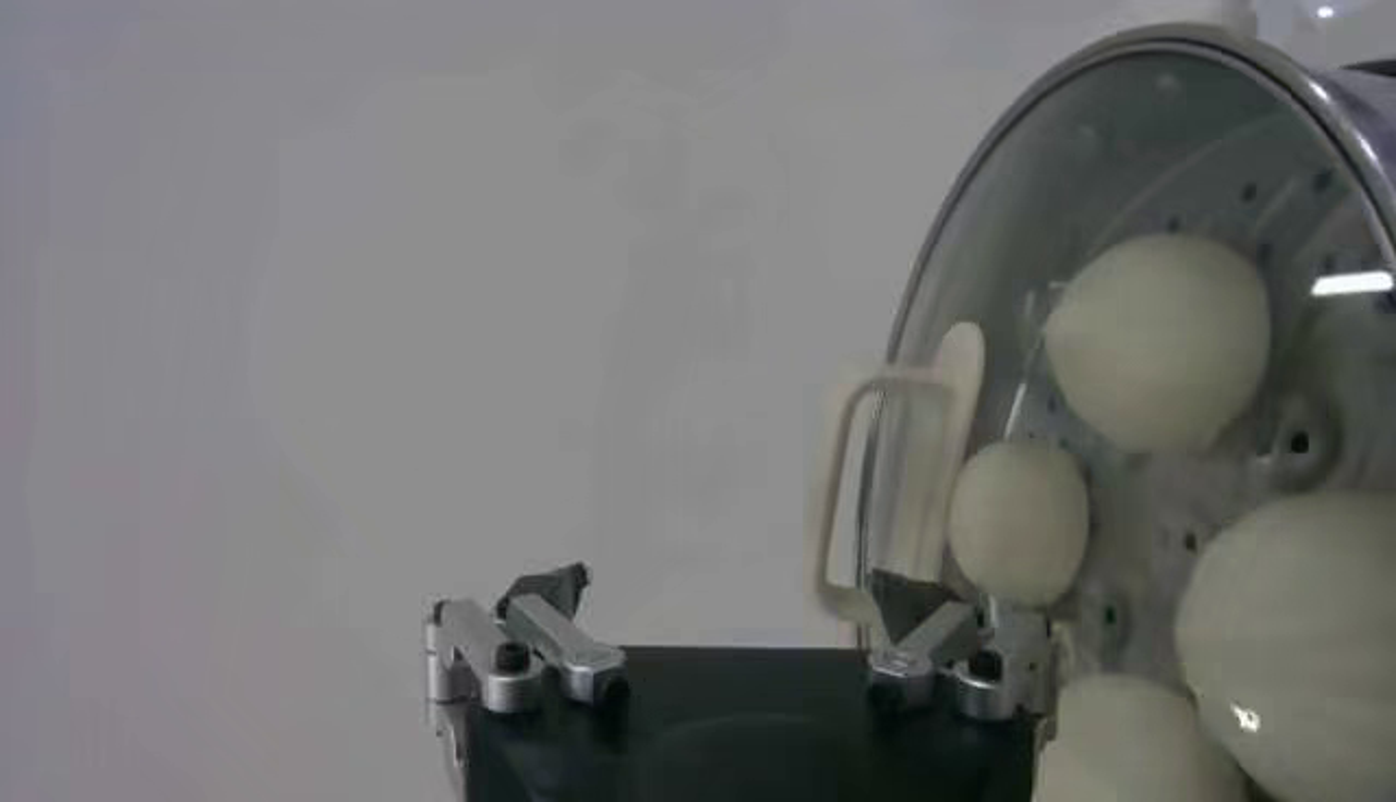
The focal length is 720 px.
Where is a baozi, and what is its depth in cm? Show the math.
Location: (1157, 341)
Opposite edges: (1087, 269), (1241, 410)
Size in the image = sqrt((1241 - 1087)^2 + (410 - 269)^2) = 209 px
Physical size: about 6.5 cm
Distance from the camera = focal length * physical size / size in the image = 720 * 6.5 / 209 = 22.4 cm
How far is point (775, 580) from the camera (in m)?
0.527
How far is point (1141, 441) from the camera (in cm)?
24.2
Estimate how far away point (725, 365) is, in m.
0.514
